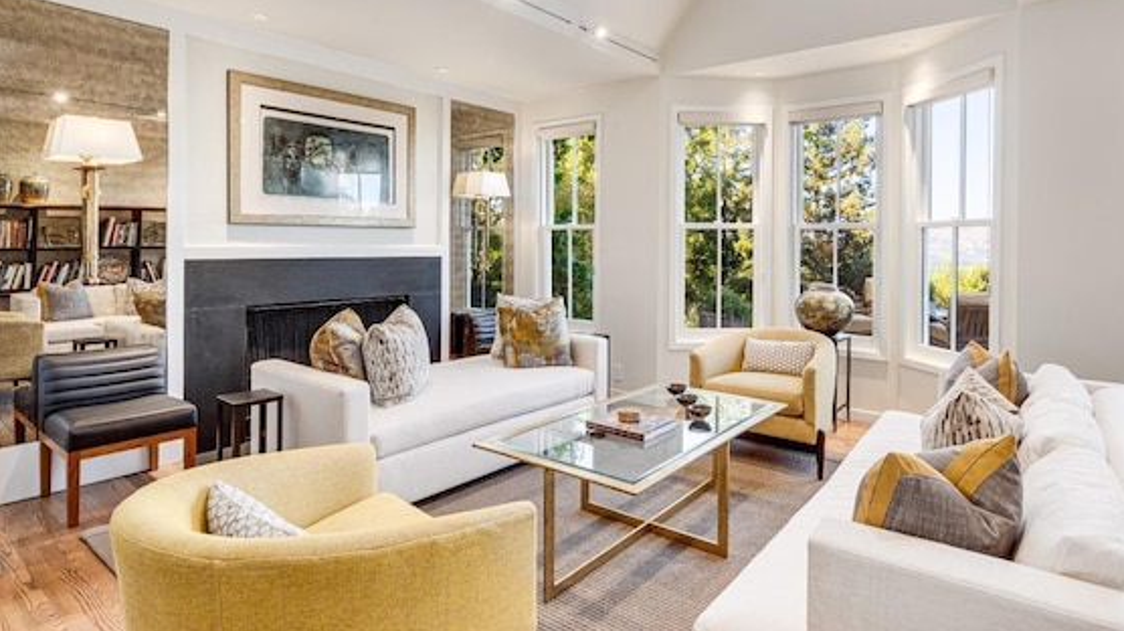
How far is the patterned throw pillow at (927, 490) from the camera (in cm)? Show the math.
Edges: (854, 498), (1022, 498)
Physical size ≈ 37.7 cm
Size in pixels = 1022 − 854 = 168 px
Focal length ≈ 620 px
Distance = focal length × physical size / size in pixels = 620 × 37.7 / 168 = 139.1 cm
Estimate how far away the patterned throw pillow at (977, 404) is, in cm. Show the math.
Edges: (920, 424), (1022, 424)
Physical size ≈ 34.3 cm
Size in pixels = 1022 − 920 = 102 px
Distance = focal length × physical size / size in pixels = 620 × 34.3 / 102 = 208.5 cm
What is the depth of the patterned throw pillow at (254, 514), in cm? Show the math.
Edges: (208, 490), (303, 534)
Physical size ≈ 24.4 cm
Size in pixels = √((303 − 208)² + (534 − 490)²) = 105 px
Distance = focal length × physical size / size in pixels = 620 × 24.4 / 105 = 144.1 cm
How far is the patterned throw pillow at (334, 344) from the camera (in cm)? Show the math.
Edges: (348, 307), (348, 376)
Physical size ≈ 34.6 cm
Size in pixels = 376 − 307 = 69 px
Distance = focal length × physical size / size in pixels = 620 × 34.6 / 69 = 310.9 cm
